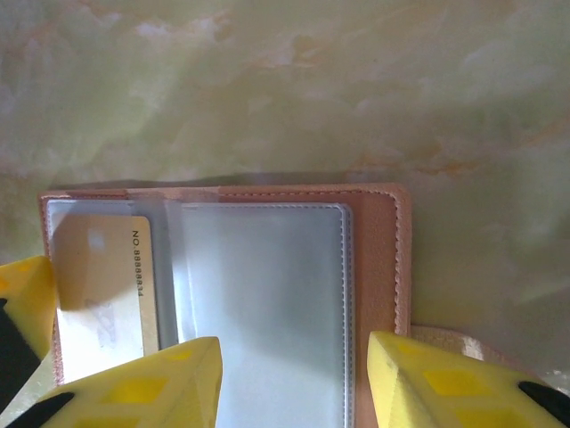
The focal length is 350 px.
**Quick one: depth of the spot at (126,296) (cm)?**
About 13.4 centimetres from the camera.

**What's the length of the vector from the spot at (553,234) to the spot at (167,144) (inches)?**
~4.8 inches

